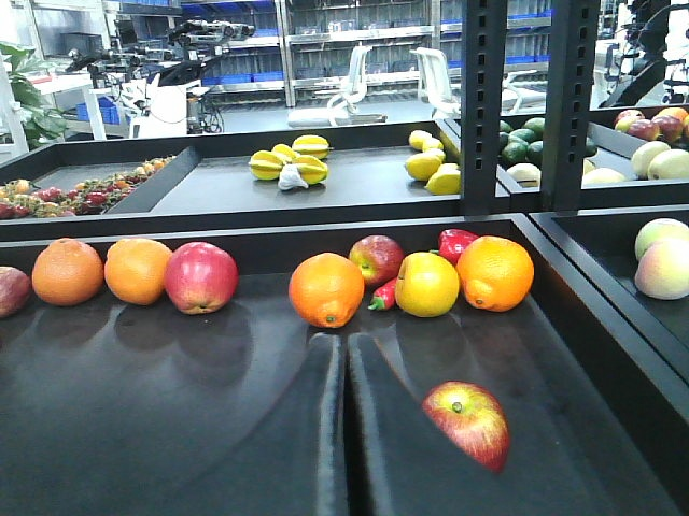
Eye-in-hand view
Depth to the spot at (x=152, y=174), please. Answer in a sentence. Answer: From where the picture was taken, the spot at (x=152, y=174) is about 54.7 inches away.
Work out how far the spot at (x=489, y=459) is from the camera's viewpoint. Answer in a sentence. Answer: From the look of it, the spot at (x=489, y=459) is 15.6 inches from the camera.
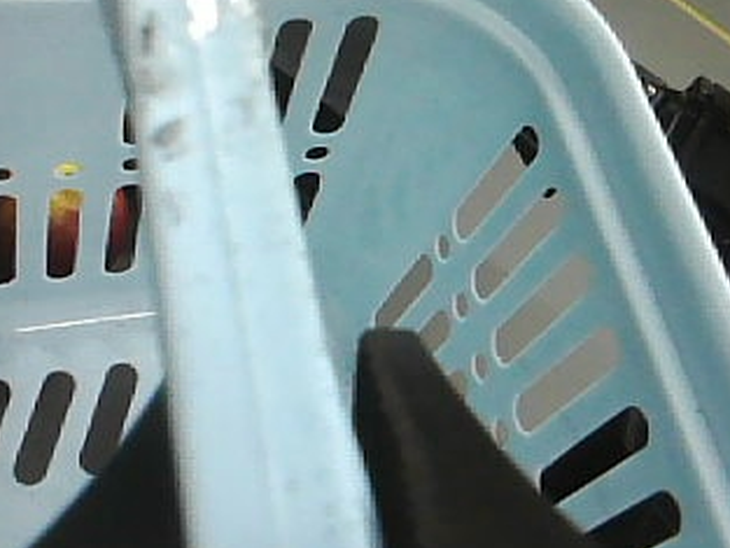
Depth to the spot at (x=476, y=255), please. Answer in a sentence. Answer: From where the picture was taken, the spot at (x=476, y=255) is about 11.7 inches away.
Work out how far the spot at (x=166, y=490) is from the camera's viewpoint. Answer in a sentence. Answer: From the look of it, the spot at (x=166, y=490) is 3.4 inches from the camera.
